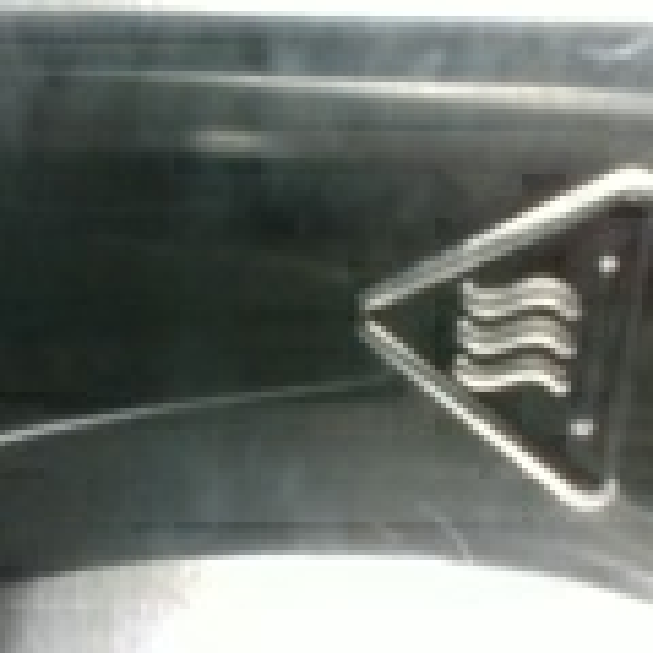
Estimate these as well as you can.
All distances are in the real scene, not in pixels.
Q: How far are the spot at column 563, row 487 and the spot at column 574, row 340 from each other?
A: Around 1.6 cm, point to point.
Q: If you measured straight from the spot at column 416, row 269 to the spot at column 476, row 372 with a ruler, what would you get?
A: Straight line: 1.3 cm.
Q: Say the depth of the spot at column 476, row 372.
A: The camera is 8.8 cm from the spot at column 476, row 372.
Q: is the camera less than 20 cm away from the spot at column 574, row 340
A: Yes
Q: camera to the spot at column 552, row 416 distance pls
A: 8.7 cm or so.
